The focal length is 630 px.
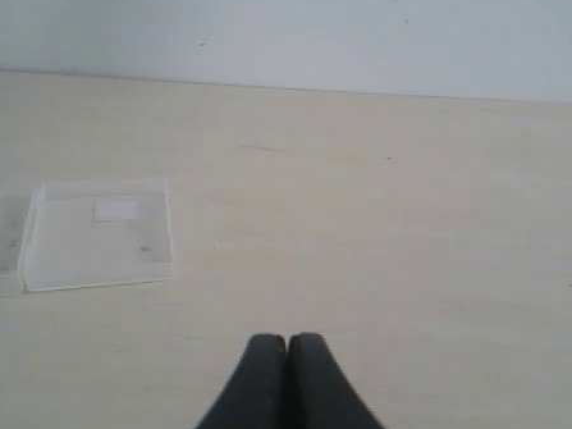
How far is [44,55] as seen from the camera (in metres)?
0.685

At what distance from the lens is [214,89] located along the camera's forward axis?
26.44 inches

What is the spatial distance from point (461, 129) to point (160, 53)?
323 mm

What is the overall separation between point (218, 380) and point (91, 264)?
13.3 centimetres

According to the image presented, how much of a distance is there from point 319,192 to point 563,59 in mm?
323

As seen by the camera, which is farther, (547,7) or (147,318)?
(547,7)

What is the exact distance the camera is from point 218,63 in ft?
2.215

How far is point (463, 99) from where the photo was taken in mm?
682

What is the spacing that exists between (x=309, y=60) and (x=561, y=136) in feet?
0.861

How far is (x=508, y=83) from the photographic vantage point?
0.667m

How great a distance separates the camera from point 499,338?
1.255 feet

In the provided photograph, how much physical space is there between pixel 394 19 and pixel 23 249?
41.5 cm

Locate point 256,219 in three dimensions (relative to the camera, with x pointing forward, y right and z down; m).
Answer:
(0.473, -0.022, 0.004)

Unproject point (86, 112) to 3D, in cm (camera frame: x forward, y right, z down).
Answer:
(61.0, -19.3, -9.9)

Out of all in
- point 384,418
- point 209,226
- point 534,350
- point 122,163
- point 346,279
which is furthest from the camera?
point 122,163

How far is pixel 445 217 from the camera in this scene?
489 mm

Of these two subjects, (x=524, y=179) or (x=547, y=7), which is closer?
(x=524, y=179)

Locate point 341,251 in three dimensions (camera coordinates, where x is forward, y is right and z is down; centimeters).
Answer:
(44.5, 3.9, 2.6)

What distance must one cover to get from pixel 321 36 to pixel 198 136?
0.176 m

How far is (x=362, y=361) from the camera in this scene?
1.185ft

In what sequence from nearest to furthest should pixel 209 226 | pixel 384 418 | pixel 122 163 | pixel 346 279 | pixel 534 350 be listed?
pixel 384 418
pixel 534 350
pixel 346 279
pixel 209 226
pixel 122 163

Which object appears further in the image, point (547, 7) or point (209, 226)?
point (547, 7)

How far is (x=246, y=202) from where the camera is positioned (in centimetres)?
49.2
